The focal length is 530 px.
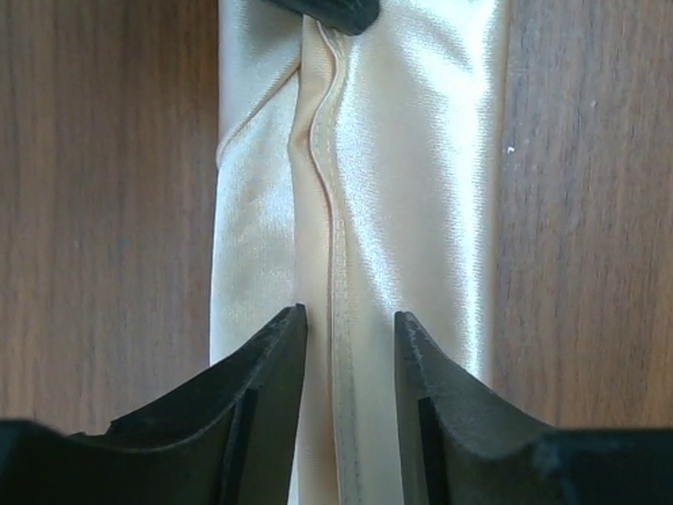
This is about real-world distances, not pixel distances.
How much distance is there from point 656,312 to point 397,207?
94 mm

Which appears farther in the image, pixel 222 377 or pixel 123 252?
pixel 123 252

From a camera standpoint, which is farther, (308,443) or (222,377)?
(308,443)

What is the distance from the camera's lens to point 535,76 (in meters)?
0.162

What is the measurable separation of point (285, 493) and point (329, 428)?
0.055 meters

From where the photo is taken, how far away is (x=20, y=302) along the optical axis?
181 mm

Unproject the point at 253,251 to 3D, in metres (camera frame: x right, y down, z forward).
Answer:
(-0.025, -0.001, 0.166)

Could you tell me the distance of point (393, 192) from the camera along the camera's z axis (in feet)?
0.528

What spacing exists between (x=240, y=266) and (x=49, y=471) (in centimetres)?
13.0

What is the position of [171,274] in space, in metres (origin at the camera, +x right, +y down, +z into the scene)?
(-0.053, 0.007, 0.177)

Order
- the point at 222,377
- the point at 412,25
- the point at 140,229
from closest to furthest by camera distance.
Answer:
1. the point at 222,377
2. the point at 412,25
3. the point at 140,229

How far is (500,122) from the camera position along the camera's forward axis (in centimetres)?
16.1

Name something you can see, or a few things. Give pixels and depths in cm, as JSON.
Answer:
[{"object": "case", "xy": [410, 178], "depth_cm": 16.0}]

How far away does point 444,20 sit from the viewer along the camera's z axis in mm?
154

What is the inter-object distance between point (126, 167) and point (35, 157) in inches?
1.16

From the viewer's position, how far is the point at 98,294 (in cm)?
17.9

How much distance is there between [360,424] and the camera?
0.169 metres

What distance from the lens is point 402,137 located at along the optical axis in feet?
0.521
